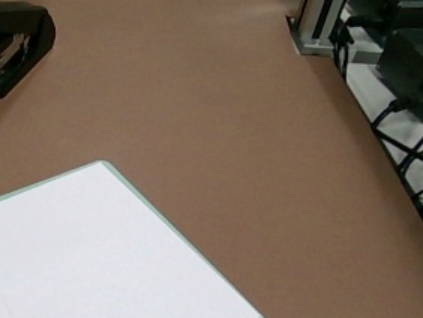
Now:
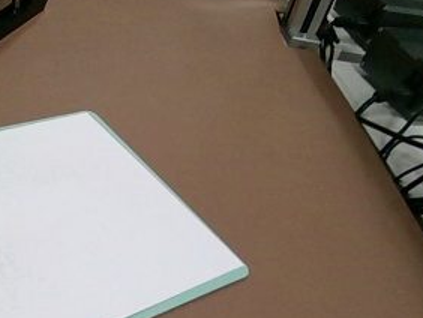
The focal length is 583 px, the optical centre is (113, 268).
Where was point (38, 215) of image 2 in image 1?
[59, 283]
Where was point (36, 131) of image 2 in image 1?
[53, 189]
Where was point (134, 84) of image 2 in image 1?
[145, 123]
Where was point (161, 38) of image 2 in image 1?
[170, 64]
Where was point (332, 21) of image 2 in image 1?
[345, 21]
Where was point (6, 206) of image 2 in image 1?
[29, 277]
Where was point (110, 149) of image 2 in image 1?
[125, 201]
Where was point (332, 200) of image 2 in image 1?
[348, 231]
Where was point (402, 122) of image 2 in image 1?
[422, 129]
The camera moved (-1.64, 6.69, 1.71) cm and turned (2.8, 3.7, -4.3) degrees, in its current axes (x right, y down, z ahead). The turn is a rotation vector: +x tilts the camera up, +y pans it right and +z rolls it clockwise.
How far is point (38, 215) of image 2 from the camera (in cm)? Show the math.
Match in image 1: (59, 283)
Lens distortion: small
Corrected for the turn = (59, 283) rotated by (-2.8, -3.7, 4.3) degrees = (19, 306)
Parallax in y = 306 − 215 = 91 px
Pixels from centre = 306 − 268 = 38 px
Depth = (focal length × move down − pixels from centre × move ahead) ÷ parallax = (583 × 6.69 − 38 × 1.71) ÷ 91 = (3900.27 − 64.98) ÷ 91 = 3835.29 ÷ 91 = 42.1 cm
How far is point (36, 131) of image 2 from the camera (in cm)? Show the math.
Match in image 1: (53, 189)
Lens distortion: small
Corrected for the turn = (53, 189) rotated by (-2.8, -3.7, 4.3) degrees = (20, 212)
Parallax in y = 212 − 131 = 81 px
Pixels from centre = 212 − 268 = -56 px
Depth = (focal length × move down − pixels from centre × move ahead) ÷ parallax = (583 × 6.69 − (-56) × 1.71) ÷ 81 = (3900.27 − (-95.76)) ÷ 81 = 3996.03 ÷ 81 = 49.3 cm
